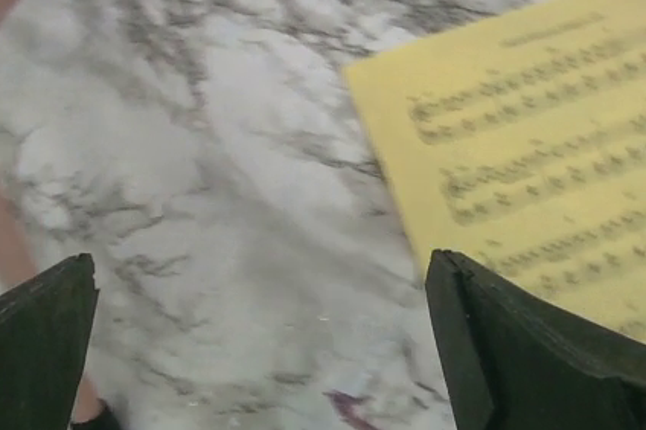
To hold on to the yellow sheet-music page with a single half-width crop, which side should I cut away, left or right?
Left.

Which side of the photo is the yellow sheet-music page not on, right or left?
Left.

